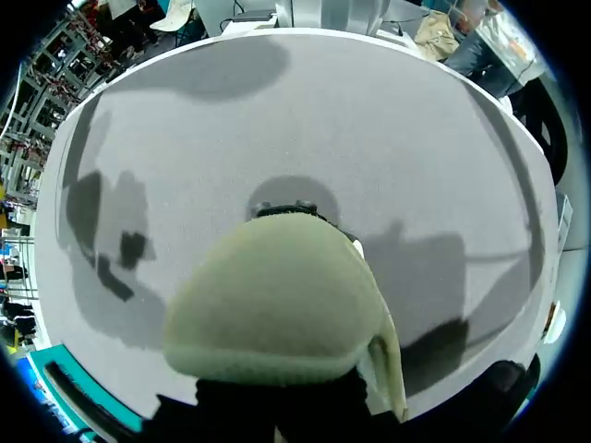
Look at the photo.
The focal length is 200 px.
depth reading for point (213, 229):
5.7 inches.
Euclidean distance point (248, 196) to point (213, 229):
1.5 inches.
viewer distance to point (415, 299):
5.1 inches.
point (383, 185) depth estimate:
5.6 inches.
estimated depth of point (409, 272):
5.3 inches.
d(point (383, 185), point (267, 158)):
3.8 inches.
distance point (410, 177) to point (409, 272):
3.2 inches.
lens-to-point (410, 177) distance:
5.6 inches.
